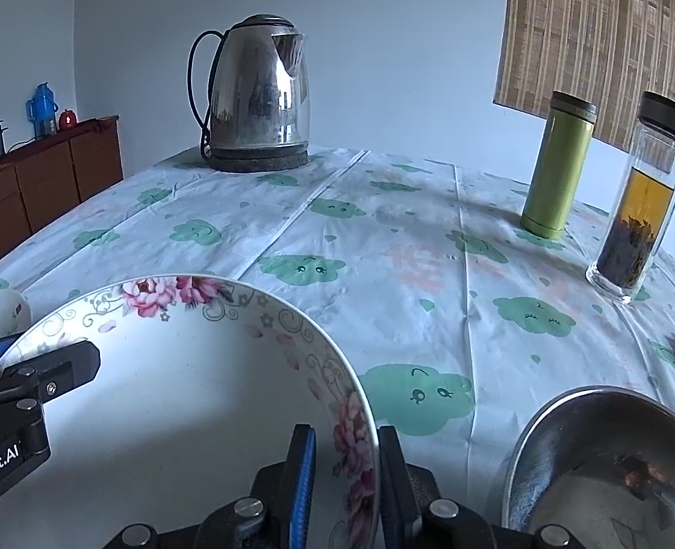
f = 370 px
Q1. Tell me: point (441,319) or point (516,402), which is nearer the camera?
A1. point (516,402)

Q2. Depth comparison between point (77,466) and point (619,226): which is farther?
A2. point (619,226)

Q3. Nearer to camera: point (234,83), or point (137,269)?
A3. point (137,269)

